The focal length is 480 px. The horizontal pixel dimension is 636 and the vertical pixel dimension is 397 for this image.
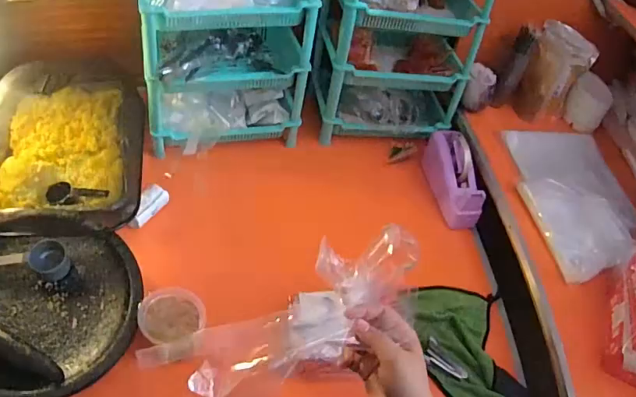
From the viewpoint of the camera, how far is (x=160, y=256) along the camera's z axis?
32.66 inches

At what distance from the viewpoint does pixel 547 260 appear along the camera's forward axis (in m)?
0.809

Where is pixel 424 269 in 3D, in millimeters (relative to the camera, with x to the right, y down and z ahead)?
(197, 124, 848)

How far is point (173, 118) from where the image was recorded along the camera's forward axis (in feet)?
2.919

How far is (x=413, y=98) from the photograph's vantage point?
3.522 feet

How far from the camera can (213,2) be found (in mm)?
739

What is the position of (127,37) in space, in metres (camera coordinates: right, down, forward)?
(-0.413, -0.368, 0.976)

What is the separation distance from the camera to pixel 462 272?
866mm

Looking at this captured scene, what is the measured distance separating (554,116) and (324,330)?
0.812 metres

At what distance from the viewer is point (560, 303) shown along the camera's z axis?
2.570 ft

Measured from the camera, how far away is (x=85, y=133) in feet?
2.849

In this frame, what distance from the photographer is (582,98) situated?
1.040 metres

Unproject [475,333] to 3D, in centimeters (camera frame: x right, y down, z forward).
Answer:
(28.4, 22.5, 77.6)

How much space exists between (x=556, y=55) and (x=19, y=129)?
122.1 cm
